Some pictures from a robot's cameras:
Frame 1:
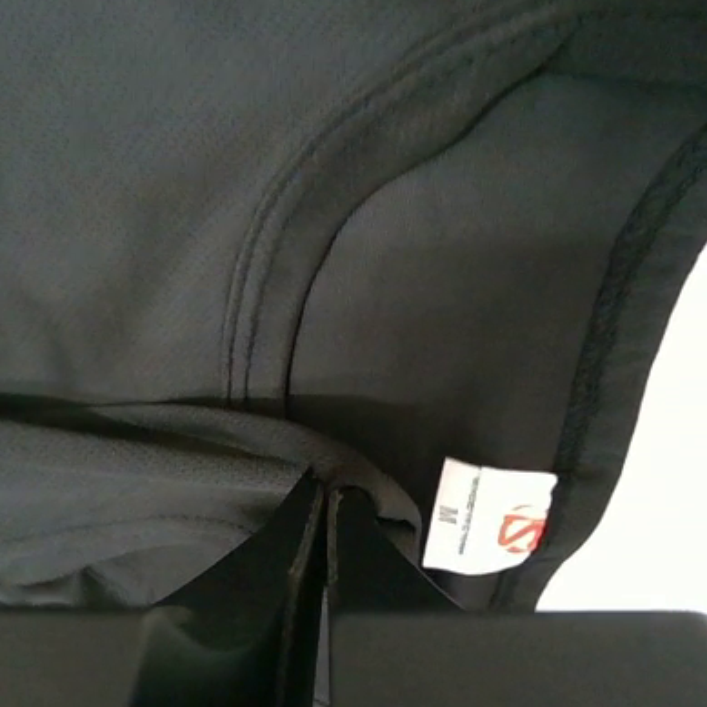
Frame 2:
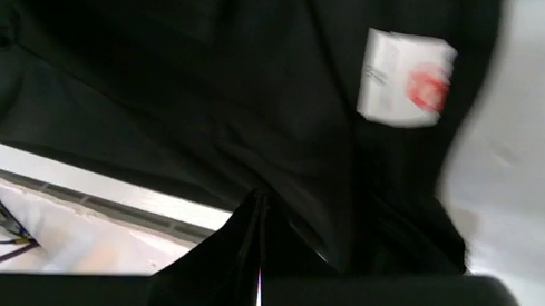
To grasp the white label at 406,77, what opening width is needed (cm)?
approximately 2.8cm
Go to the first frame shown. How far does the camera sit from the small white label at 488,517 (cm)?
approximately 16.3cm
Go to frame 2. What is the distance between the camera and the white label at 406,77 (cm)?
approximately 14.1cm
